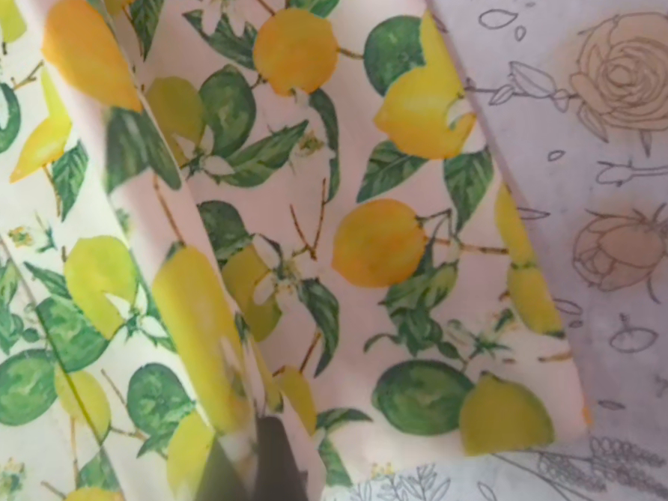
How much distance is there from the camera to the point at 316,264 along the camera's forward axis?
0.139 m

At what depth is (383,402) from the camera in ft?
0.470

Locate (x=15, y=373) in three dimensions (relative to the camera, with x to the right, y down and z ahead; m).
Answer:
(-0.088, 0.032, 0.133)

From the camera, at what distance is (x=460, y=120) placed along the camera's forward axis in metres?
0.132

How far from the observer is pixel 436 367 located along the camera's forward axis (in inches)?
5.54

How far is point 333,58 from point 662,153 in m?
0.080

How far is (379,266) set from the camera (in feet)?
0.454

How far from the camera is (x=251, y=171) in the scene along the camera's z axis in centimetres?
13.7

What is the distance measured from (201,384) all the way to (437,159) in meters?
0.078

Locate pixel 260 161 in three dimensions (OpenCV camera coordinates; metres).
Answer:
(-0.021, -0.023, 0.136)

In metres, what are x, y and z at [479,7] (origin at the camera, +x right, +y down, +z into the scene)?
(0.037, -0.059, 0.130)

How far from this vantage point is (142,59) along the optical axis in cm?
13.4

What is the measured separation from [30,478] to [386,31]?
147 mm

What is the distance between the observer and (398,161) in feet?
0.439

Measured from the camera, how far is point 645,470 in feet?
0.465

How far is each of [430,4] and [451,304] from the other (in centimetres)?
7.3

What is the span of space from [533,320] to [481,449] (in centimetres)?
3.3
